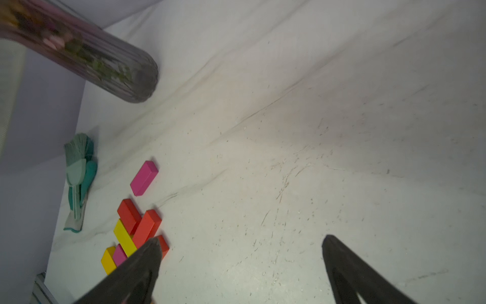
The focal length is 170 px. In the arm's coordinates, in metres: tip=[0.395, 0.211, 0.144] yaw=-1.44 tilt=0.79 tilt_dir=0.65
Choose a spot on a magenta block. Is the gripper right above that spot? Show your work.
Magenta block: at (147, 172)
Where the gripper would land: (288, 214)
Offset right in the picture ≈ -0.243 m
Offset up in the picture ≈ 0.053 m
Picture right, in the arm's axes = (cos(yaw), sin(yaw)) = (cos(-1.44), sin(-1.44)) = (0.130, -0.991)
Picture up, in the arm's axes = (-sin(yaw), cos(yaw)) = (0.991, 0.130)
Move = offset right × picture right + offset up × picture up = -0.243 × (0.130, -0.991) + 0.053 × (0.991, 0.130) = (0.021, 0.248) m
Target = tip + move = (0.395, 0.211) + (0.021, 0.248) = (0.416, 0.459) m
Distance to move = √(0.021² + 0.248²) = 0.249 m
Lined up (within 0.02 m)? 0.249 ≥ 0.02, so no
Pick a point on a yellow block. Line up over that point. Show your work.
Yellow block: at (123, 238)
Where the gripper would land: (288, 214)
Offset right in the picture ≈ -0.295 m
Offset up in the picture ≈ -0.056 m
Picture right, in the arm's axes = (cos(yaw), sin(yaw)) = (cos(-1.44), sin(-1.44)) = (0.130, -0.991)
Picture up, in the arm's axes = (-sin(yaw), cos(yaw)) = (0.991, 0.130)
Move = offset right × picture right + offset up × picture up = -0.295 × (0.130, -0.991) + (-0.056) × (0.991, 0.130) = (-0.094, 0.285) m
Target = tip + move = (0.395, 0.211) + (-0.094, 0.285) = (0.301, 0.496) m
Distance to move = √((-0.094)² + 0.285²) = 0.300 m
Already lined up (within 0.02 m)? 0.300 ≥ 0.02, so no
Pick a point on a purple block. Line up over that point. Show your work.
Purple block: at (119, 255)
Where the gripper would land: (288, 214)
Offset right in the picture ≈ -0.306 m
Offset up in the picture ≈ -0.086 m
Picture right, in the arm's axes = (cos(yaw), sin(yaw)) = (cos(-1.44), sin(-1.44)) = (0.130, -0.991)
Picture up, in the arm's axes = (-sin(yaw), cos(yaw)) = (0.991, 0.130)
Move = offset right × picture right + offset up × picture up = -0.306 × (0.130, -0.991) + (-0.086) × (0.991, 0.130) = (-0.125, 0.292) m
Target = tip + move = (0.395, 0.211) + (-0.125, 0.292) = (0.270, 0.503) m
Distance to move = √((-0.125)² + 0.292²) = 0.318 m
Already lined up (within 0.02 m)? 0.318 ≥ 0.02, so no
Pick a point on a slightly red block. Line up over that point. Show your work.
Slightly red block: at (130, 217)
Where the gripper would land: (288, 214)
Offset right in the picture ≈ -0.281 m
Offset up in the picture ≈ -0.022 m
Picture right, in the arm's axes = (cos(yaw), sin(yaw)) = (cos(-1.44), sin(-1.44)) = (0.130, -0.991)
Picture up, in the arm's axes = (-sin(yaw), cos(yaw)) = (0.991, 0.130)
Move = offset right × picture right + offset up × picture up = -0.281 × (0.130, -0.991) + (-0.022) × (0.991, 0.130) = (-0.058, 0.276) m
Target = tip + move = (0.395, 0.211) + (-0.058, 0.276) = (0.337, 0.487) m
Distance to move = √((-0.058)² + 0.276²) = 0.282 m
Already lined up (within 0.02 m)? 0.282 ≥ 0.02, so no
